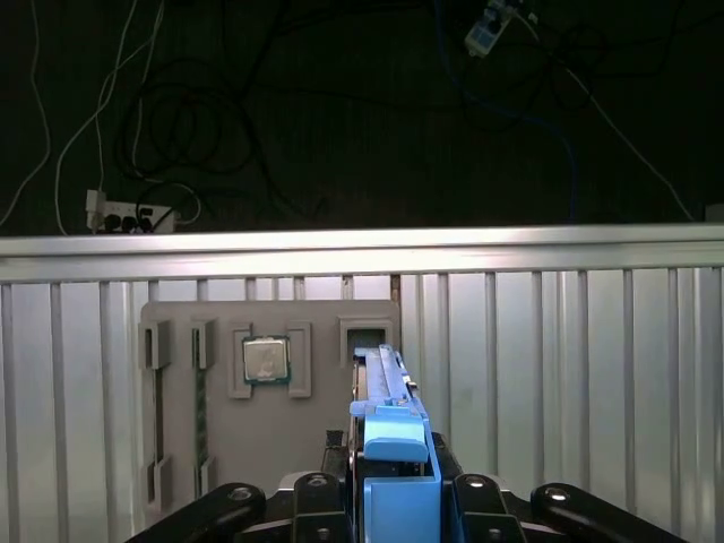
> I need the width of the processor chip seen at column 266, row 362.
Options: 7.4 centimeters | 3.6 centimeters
3.6 centimeters
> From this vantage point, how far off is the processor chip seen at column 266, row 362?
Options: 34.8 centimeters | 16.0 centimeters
34.8 centimeters
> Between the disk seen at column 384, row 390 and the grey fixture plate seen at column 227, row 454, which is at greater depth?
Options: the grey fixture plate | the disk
the grey fixture plate
